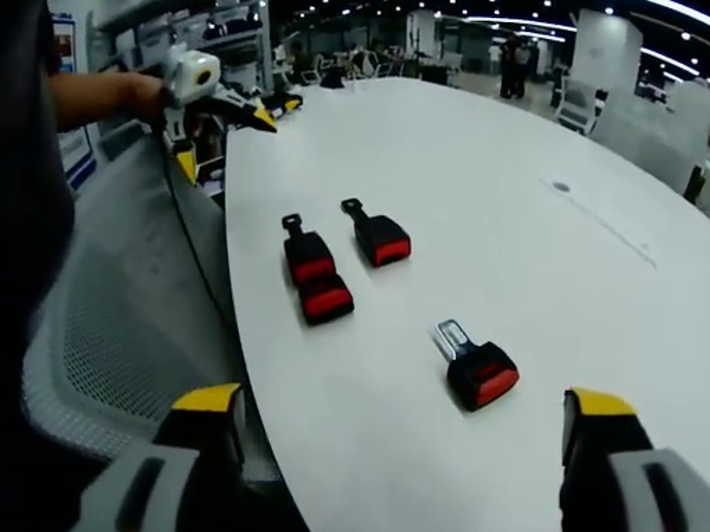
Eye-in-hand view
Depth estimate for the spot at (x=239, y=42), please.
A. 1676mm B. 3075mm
A. 1676mm

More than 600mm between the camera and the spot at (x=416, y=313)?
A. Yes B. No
B. No

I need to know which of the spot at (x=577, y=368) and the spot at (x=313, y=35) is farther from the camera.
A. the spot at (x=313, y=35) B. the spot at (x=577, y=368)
A. the spot at (x=313, y=35)

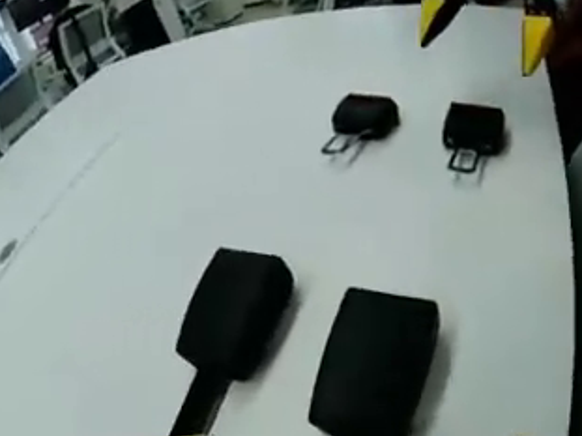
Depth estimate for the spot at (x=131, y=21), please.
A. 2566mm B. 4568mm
A. 2566mm

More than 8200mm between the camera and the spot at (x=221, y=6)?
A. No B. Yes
A. No

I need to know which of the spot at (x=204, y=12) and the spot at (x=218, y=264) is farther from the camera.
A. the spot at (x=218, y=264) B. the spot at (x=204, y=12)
B. the spot at (x=204, y=12)

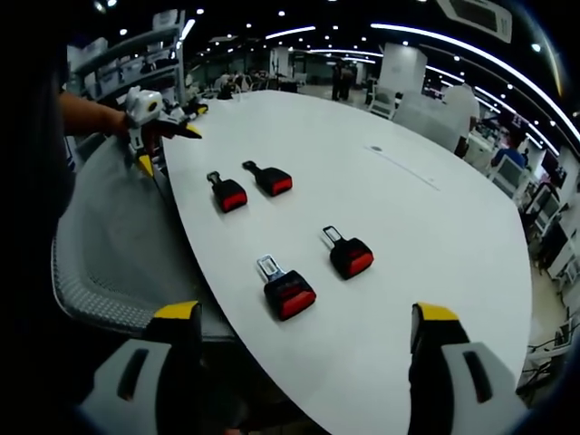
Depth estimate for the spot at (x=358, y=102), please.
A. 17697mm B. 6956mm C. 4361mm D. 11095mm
C. 4361mm

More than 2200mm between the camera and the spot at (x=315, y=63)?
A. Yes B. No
A. Yes

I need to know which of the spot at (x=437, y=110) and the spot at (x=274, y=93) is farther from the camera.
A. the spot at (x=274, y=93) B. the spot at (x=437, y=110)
A. the spot at (x=274, y=93)

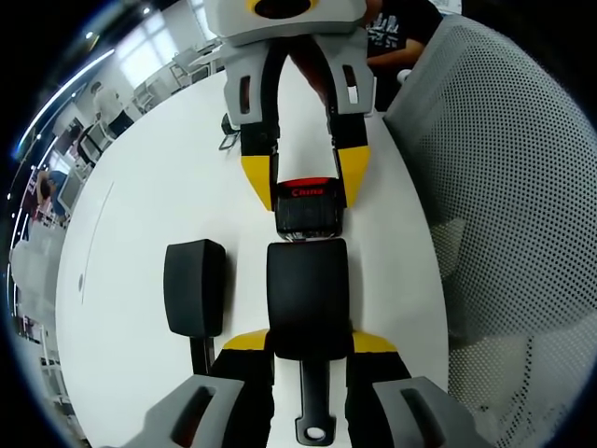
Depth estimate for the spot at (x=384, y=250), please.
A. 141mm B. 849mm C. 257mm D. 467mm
A. 141mm

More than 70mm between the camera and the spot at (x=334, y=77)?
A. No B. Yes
B. Yes

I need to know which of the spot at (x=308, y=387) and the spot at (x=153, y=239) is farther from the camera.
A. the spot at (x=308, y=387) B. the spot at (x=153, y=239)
B. the spot at (x=153, y=239)

